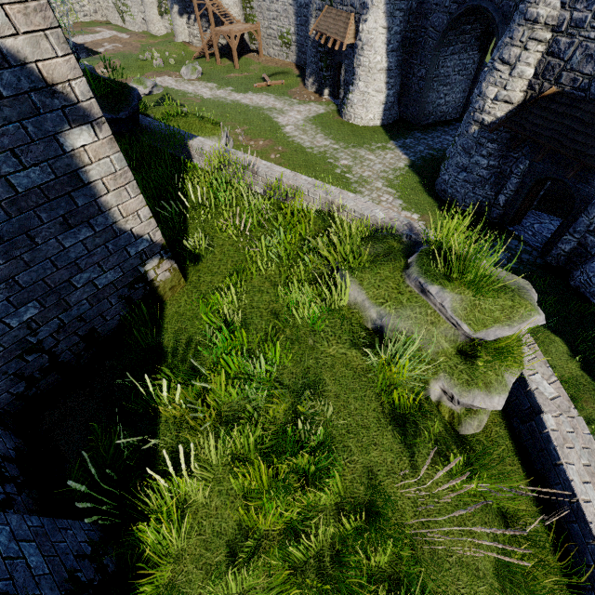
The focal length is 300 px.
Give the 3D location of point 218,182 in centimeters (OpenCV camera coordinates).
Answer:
(-211, -308, 799)

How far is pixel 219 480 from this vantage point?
138 inches

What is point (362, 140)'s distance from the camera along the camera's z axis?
20.6 metres

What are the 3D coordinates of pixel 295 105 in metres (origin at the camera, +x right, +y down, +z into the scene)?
(-0.20, -16.42, 25.44)

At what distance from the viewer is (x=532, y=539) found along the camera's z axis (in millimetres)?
3338

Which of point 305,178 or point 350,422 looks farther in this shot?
point 305,178

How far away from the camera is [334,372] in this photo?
171 inches

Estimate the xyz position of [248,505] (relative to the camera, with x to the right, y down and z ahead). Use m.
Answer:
(-0.55, 2.34, 3.35)

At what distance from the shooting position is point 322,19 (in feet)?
73.9

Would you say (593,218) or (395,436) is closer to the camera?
(395,436)

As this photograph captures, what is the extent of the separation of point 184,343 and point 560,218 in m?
17.9

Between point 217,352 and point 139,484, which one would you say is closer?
point 139,484

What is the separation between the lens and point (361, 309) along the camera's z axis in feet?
15.8

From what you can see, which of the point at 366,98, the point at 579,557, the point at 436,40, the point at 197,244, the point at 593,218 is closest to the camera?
the point at 579,557

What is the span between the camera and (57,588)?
2084mm

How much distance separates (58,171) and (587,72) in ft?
49.3

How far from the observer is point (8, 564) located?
75.7 inches

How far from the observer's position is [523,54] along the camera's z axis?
11.0 meters

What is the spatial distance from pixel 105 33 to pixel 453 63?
52911 millimetres

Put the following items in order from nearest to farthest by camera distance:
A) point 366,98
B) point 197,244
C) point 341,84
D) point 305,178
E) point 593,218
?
point 197,244 < point 305,178 < point 593,218 < point 366,98 < point 341,84

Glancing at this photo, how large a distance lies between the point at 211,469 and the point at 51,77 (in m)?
4.44

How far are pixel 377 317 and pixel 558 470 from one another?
2.82 meters

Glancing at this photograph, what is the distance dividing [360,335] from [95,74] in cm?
1080
